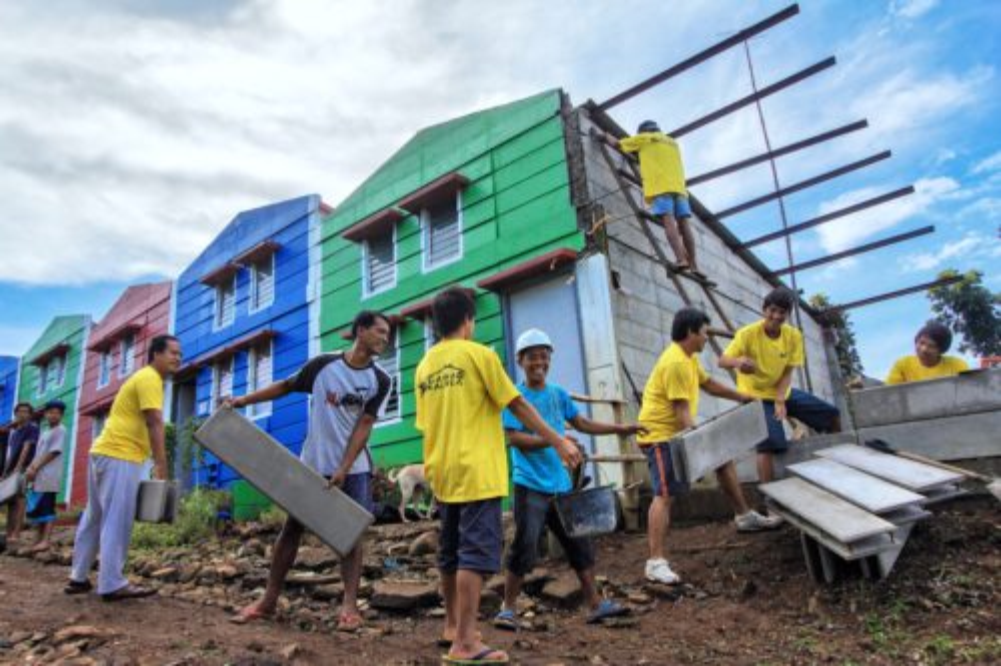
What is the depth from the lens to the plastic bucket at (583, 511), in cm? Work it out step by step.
Edges: (556, 509), (617, 509)
Physical size parallel to the image plane ≈ 33.0 cm
Apparent size = 617 - 556 = 61 px
Focal length ≈ 670 px
Distance = focal length × physical size / apparent size = 670 × 33.0 / 61 = 362.5 cm
